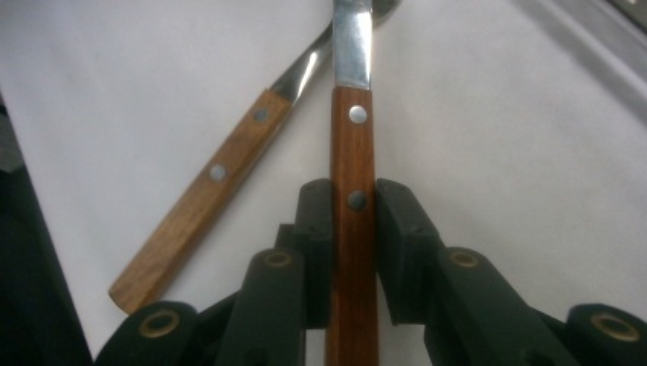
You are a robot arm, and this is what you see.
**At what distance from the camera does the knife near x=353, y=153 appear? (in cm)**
About 9.4 centimeters

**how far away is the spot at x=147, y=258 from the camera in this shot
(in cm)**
About 12.1 centimeters

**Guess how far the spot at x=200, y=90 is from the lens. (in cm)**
About 14.7 centimeters

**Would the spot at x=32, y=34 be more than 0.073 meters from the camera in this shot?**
Yes

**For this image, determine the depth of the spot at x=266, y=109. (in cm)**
About 12.6 centimeters

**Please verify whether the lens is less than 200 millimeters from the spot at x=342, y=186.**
Yes

